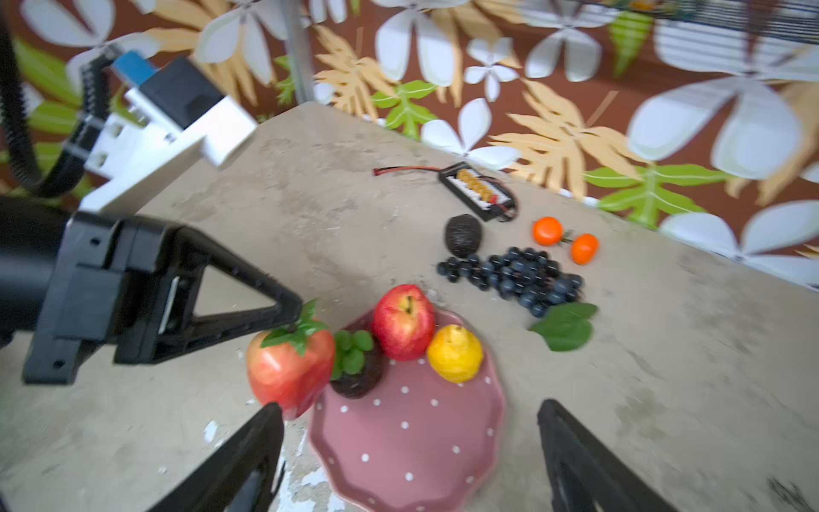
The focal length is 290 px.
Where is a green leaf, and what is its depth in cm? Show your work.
Position in the image: (629, 29)
Endpoints: (609, 34), (640, 50)
Apparent size = √((640 − 609)² + (50 − 34)²) = 35 px
True size ≈ 4.7 cm
Distance from the camera = focal length × true size ÷ apparent size = 290 × 4.7 ÷ 35 = 38.9 cm
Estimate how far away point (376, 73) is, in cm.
65.6
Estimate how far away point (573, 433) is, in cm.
7.7
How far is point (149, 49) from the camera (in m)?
0.498
